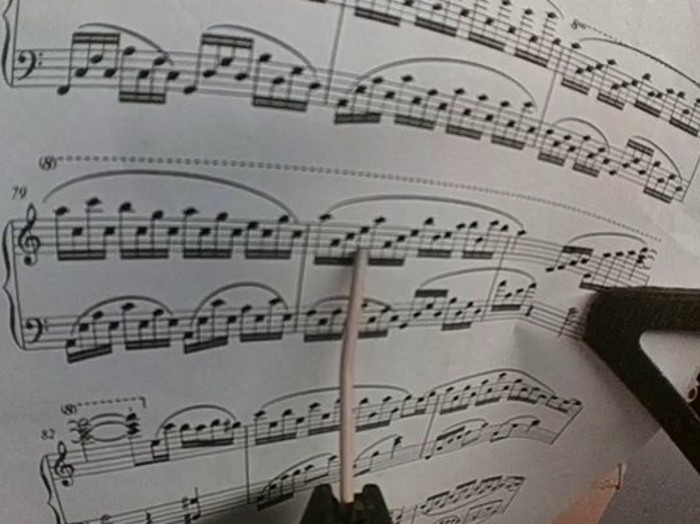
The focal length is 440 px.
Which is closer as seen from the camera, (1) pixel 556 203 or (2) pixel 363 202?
(2) pixel 363 202

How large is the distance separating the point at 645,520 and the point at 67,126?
3.097ft

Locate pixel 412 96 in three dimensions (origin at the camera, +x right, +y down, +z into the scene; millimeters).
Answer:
(12, -31, 78)

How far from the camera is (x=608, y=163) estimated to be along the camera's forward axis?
0.098 metres

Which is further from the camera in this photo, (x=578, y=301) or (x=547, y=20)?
(x=578, y=301)

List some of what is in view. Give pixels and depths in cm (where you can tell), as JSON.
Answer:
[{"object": "thin cream rod", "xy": [350, 368]}, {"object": "page", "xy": [240, 211], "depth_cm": 6.8}]

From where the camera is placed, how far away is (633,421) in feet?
0.433

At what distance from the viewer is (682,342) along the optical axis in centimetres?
9.9

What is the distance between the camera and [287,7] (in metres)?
0.064

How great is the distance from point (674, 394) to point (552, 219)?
0.190 ft

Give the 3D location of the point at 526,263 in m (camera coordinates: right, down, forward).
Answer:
(0.044, 0.000, 0.104)

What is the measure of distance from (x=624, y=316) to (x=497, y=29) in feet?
0.254

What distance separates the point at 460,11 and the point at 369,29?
0.020 meters

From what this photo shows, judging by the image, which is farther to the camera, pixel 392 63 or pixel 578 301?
pixel 578 301

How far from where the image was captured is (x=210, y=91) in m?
0.065

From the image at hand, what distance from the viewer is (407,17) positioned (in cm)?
7.1

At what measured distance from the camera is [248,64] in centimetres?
6.6

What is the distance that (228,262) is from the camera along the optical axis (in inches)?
2.76
